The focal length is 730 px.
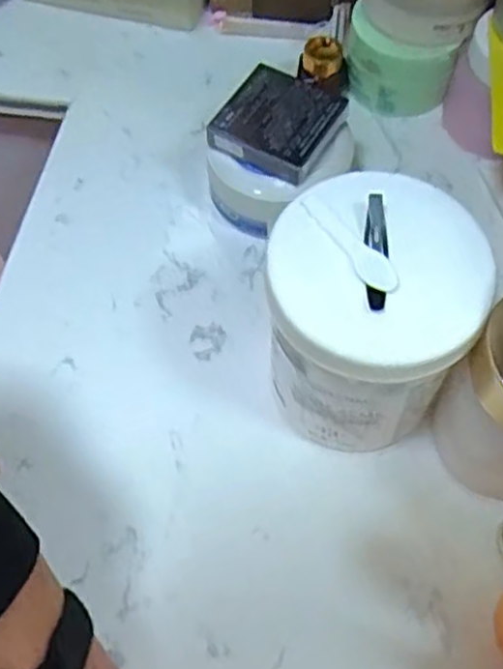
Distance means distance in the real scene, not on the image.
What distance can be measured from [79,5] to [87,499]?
0.441 meters

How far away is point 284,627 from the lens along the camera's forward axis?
0.413 meters

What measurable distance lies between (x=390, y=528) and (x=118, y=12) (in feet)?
1.608

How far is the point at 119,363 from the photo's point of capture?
492mm

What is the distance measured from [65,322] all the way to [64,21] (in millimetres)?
303

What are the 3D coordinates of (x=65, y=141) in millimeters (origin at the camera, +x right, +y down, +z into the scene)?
(-152, -157, 585)

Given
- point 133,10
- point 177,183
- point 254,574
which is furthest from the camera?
point 133,10

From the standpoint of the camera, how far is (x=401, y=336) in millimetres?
331

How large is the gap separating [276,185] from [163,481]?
0.659ft

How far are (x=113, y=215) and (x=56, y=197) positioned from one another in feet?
0.153

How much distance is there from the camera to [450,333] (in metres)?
0.332

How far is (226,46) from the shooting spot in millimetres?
625

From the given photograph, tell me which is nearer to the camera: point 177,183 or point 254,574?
point 254,574

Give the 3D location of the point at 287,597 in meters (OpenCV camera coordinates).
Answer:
(0.020, 0.144, 0.419)

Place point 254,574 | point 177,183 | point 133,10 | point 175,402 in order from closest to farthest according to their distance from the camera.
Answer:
point 254,574
point 175,402
point 177,183
point 133,10

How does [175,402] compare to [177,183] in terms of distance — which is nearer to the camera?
[175,402]

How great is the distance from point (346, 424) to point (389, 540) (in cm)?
7.2

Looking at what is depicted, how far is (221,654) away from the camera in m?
0.408

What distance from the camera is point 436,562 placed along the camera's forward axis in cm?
42.3

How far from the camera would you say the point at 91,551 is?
0.429 metres

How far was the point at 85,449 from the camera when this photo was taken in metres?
0.463

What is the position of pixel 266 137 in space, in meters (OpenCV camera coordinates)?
(0.010, -0.130, 0.475)

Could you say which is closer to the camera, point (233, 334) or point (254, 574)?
point (254, 574)
